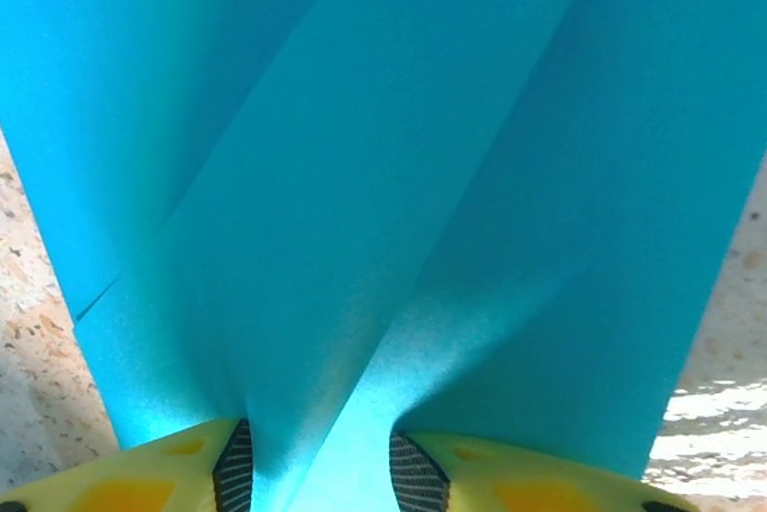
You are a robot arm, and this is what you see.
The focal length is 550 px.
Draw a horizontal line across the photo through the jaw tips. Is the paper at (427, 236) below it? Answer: No.
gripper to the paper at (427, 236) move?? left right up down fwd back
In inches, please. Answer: Right: 0.5 inches, up: 1.7 inches, back: 0.3 inches.
